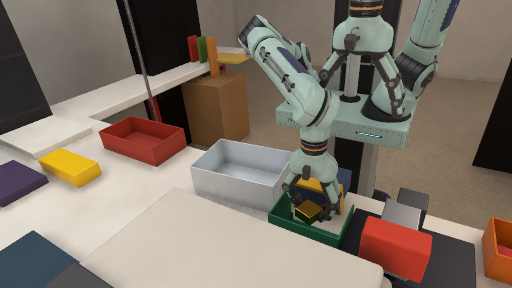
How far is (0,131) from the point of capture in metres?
1.47

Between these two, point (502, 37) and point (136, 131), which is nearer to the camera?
point (136, 131)

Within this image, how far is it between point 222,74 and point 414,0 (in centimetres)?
281.4

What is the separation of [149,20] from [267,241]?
208.3 centimetres

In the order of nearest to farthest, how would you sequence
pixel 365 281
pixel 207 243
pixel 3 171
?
pixel 365 281, pixel 207 243, pixel 3 171

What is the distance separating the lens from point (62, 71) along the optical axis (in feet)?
9.67

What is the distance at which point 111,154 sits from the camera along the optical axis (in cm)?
129.0

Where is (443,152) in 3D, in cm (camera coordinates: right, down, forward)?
(155.0, 7.0, 243.6)

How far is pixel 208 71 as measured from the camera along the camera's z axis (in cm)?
259.6

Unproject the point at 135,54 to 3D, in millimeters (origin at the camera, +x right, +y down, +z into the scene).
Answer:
(-923, -685, 2257)

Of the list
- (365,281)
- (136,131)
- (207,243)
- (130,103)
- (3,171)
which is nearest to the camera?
(365,281)

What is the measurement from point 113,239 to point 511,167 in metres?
2.61

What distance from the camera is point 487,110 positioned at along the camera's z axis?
3.04 m

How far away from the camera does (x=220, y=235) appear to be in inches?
22.22

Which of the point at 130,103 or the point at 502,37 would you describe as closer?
the point at 130,103

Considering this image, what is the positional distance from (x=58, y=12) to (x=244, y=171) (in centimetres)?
284.4

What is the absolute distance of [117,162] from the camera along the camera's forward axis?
1.23 m

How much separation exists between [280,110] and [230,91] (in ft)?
4.34

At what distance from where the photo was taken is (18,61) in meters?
1.47

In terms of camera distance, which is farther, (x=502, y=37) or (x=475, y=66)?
(x=475, y=66)

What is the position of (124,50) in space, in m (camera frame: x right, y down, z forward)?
(-1.552, -1.103, 3.479)

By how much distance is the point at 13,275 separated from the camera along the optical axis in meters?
0.74

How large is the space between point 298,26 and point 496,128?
3266 millimetres
